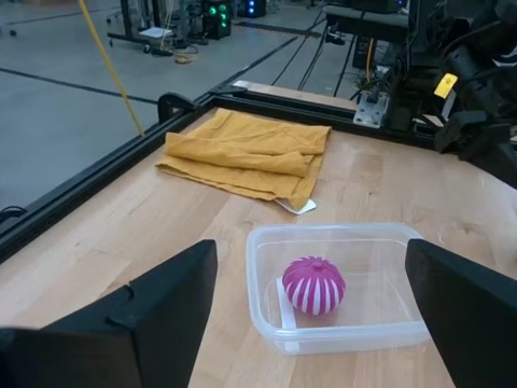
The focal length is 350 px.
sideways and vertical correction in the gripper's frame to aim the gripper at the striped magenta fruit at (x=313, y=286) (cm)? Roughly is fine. right 2 centimetres / down 12 centimetres
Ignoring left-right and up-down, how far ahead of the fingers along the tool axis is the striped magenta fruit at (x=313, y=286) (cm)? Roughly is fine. ~16 centimetres
